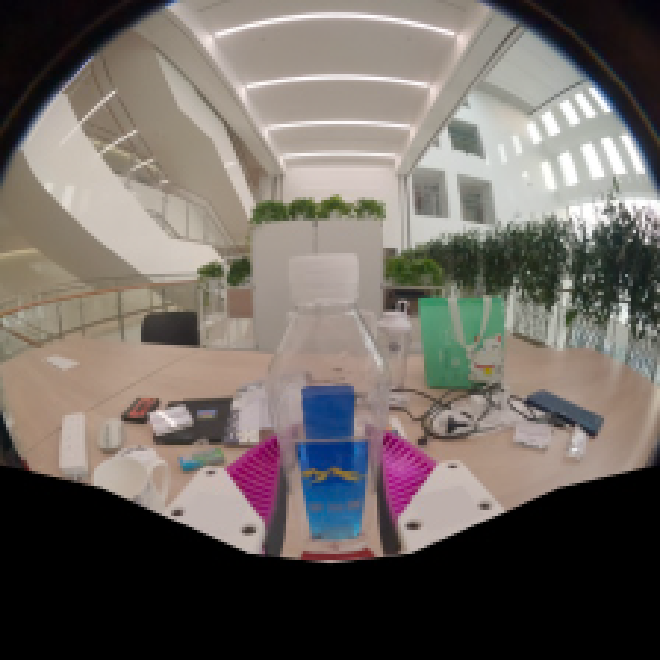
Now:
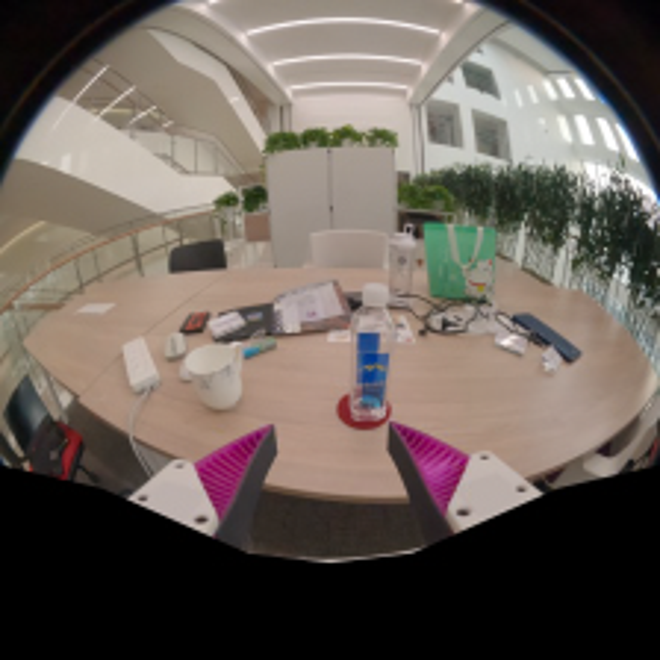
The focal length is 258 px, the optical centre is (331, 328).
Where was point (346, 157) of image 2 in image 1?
[333, 230]
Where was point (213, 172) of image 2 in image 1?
[202, 239]
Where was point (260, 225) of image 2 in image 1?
[243, 300]
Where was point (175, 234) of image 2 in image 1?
[160, 299]
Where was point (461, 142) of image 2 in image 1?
[446, 212]
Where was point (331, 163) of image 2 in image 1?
[317, 236]
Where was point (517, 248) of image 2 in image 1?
[507, 315]
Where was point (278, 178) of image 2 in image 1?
[264, 250]
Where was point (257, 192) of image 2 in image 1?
[243, 265]
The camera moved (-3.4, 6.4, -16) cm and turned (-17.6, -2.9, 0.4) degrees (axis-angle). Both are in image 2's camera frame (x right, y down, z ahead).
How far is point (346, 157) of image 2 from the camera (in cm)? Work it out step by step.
In image 1: (333, 230)
Lens distortion: too large to triangulate
Estimated depth ≈ 249.1 cm
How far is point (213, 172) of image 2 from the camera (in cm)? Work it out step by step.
In image 1: (202, 239)
Lens distortion: too large to triangulate
Estimated depth ≈ 467.3 cm
